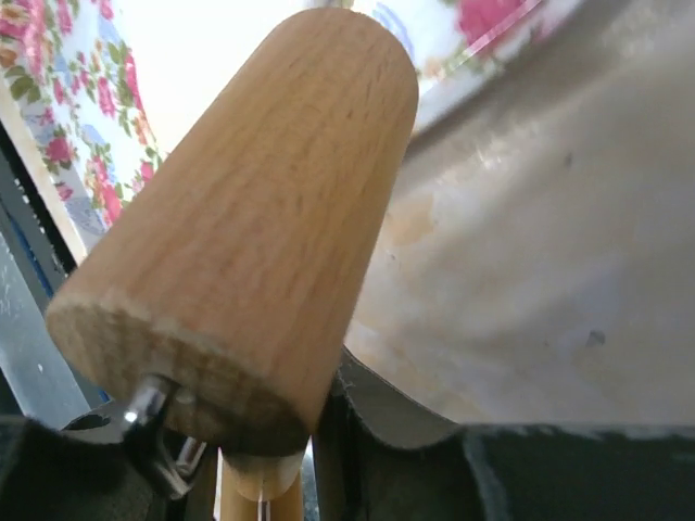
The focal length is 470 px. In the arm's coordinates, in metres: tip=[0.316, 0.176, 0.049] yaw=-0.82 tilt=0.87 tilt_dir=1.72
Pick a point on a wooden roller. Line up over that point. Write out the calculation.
Wooden roller: pixel (207, 297)
Spot straight below the gripper: (335, 292)
Offset right in the image ≈ 0.043 m (measured parallel to the ground, though from here the point appears left of the landing spot)
Offset up in the image ≈ 0.047 m
Image right, in the arm's axes = (cos(yaw), sin(yaw)) = (cos(-0.82), sin(-0.82)) = (0.682, -0.731)
Image up, in the arm's axes = (-sin(yaw), cos(yaw)) = (0.731, 0.682)
Move = offset right × image right + offset up × image up = 0.043 × (0.682, -0.731) + 0.047 × (0.731, 0.682) = (0.064, 0.001) m
New position = tip + move = (0.316, 0.176) + (0.064, 0.001) = (0.380, 0.177) m
Distance to move = √(0.064² + 0.001²) = 0.064 m
Already lined up (within 0.02 m)? 0.064 ≥ 0.02, so no
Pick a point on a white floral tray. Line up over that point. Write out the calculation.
White floral tray: pixel (64, 48)
Spot straight below the gripper: (335, 292)
Offset right in the image ≈ -0.195 m
Offset up in the image ≈ 0.082 m
Image right, in the arm's axes = (cos(yaw), sin(yaw)) = (cos(-0.82), sin(-0.82)) = (0.682, -0.731)
Image up, in the arm's axes = (-sin(yaw), cos(yaw)) = (0.731, 0.682)
Move = offset right × image right + offset up × image up = -0.195 × (0.682, -0.731) + 0.082 × (0.731, 0.682) = (-0.073, 0.198) m
New position = tip + move = (0.316, 0.176) + (-0.073, 0.198) = (0.243, 0.374) m
Distance to move = √((-0.073)² + 0.198²) = 0.211 m
Already lined up (within 0.02 m)? 0.211 ≥ 0.02, so no
